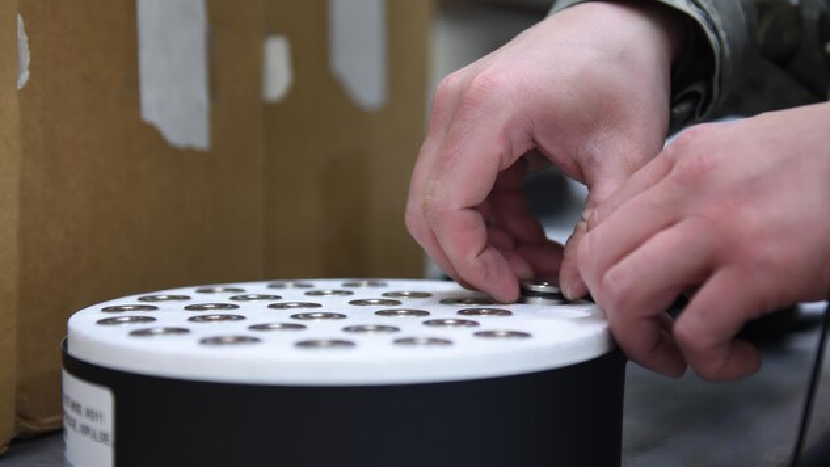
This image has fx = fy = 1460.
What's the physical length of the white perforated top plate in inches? 7.4
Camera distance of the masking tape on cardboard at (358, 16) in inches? 32.9
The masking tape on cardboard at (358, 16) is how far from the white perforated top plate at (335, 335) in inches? 14.7
